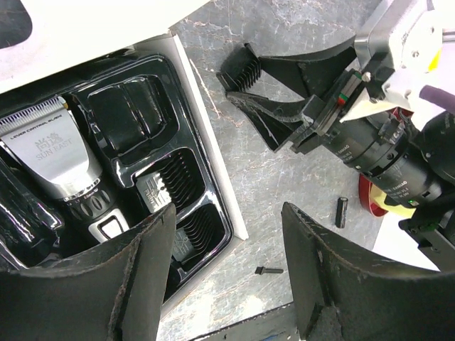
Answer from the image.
how much left or right till im lined up with the clipper at [60, 156]
Left: 104 mm
Quick sanity check: is the black moulded tray at [131, 106] closer than 50 mm to the end effector tips? Write 1 for yes and 0 for no.
0
How much approach distance remains between the fingertips and the clipper at [60, 156]?
About 36 mm
